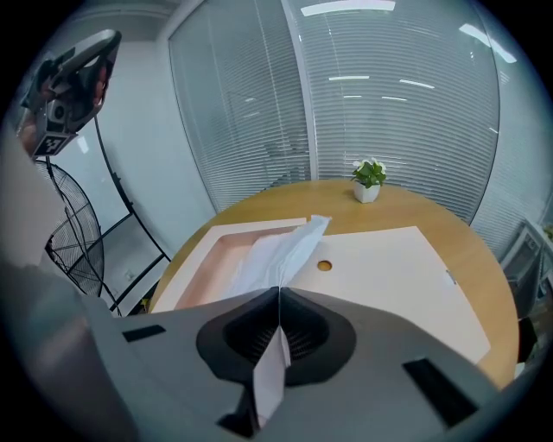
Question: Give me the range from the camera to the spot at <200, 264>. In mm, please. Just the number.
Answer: 203

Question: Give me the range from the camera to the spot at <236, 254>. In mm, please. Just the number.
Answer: 282

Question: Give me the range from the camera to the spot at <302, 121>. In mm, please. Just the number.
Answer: 593

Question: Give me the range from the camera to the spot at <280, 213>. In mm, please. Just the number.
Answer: 434

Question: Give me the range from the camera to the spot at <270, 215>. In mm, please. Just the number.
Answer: 434

